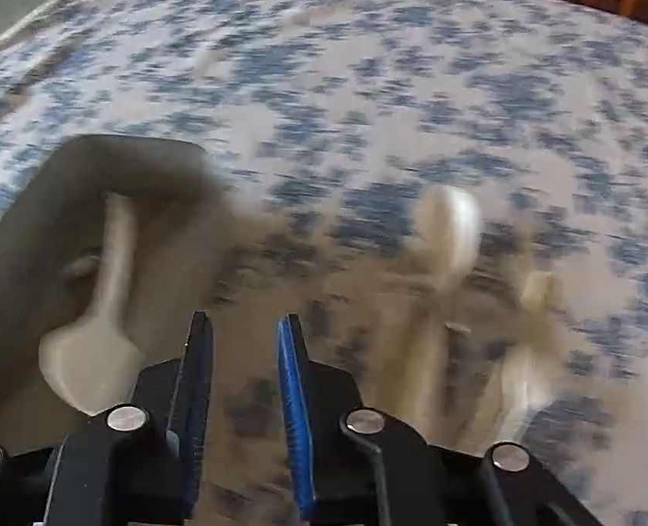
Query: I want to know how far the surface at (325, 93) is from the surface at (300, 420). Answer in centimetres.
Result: approx. 33.2cm
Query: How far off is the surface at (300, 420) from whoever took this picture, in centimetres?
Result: approx. 8.5cm
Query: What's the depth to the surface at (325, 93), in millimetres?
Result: approx. 372mm
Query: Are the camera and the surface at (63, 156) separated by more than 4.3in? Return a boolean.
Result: true
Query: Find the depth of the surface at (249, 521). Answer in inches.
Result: approx. 7.2in
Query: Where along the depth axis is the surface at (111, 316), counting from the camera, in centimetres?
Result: approx. 22.6cm
